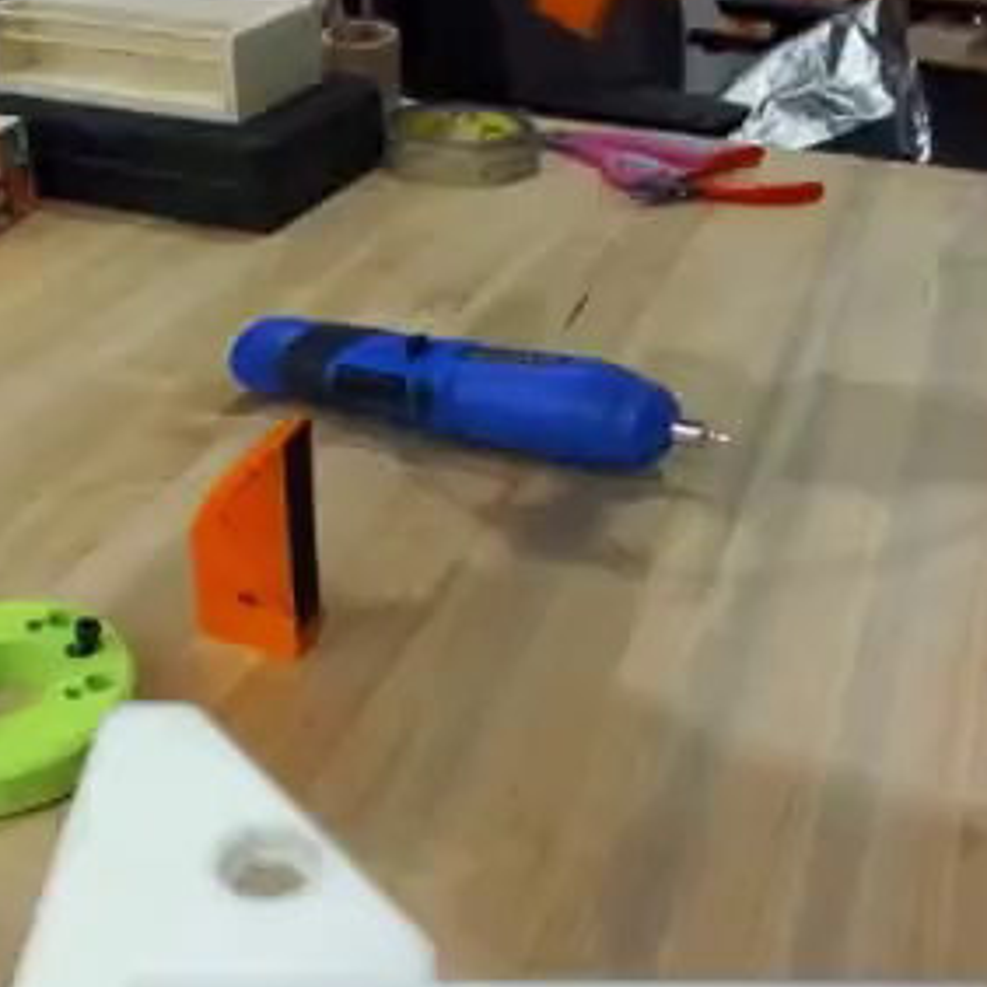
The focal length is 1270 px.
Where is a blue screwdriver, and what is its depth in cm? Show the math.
Position in the image: (568, 411)
Edge pixels: (234, 360), (715, 431)
Span in pixels = sqrt((715 - 234)^2 + (431 - 360)^2) = 486 px
True span ≈ 21.8 cm
Depth = focal length * true span / span in pixels = 1270 * 21.8 / 486 = 57.0 cm
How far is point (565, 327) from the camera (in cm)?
67.3
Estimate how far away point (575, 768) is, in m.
0.40
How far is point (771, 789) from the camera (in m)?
0.39
